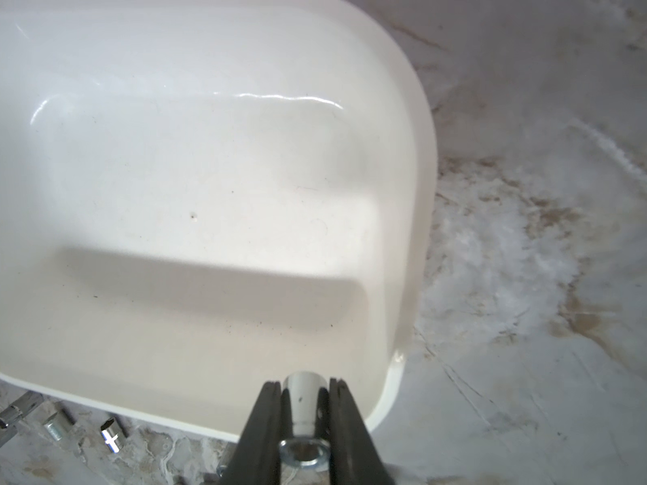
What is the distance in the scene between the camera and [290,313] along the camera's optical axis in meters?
0.176

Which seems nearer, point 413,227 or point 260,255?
point 413,227

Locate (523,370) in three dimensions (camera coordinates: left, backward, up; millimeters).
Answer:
(-119, -170, -71)

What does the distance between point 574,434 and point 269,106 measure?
0.256m

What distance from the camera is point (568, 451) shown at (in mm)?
183

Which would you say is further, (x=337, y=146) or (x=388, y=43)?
(x=337, y=146)

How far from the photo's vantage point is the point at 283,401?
0.084 m

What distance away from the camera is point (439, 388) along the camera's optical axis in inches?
7.16

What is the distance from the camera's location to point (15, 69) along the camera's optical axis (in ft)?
0.435

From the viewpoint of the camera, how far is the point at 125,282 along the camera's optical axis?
0.615 feet

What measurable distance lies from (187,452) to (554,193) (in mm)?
326

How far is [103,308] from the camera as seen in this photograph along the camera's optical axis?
0.616 feet

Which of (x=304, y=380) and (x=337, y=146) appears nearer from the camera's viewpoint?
(x=304, y=380)

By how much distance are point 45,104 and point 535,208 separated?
28.1cm

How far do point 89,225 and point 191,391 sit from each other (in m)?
0.130

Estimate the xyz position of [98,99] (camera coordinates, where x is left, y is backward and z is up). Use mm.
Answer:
(131, -149, 78)

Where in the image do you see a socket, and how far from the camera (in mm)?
[304,403], 82 mm

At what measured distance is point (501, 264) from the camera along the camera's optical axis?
0.154 metres
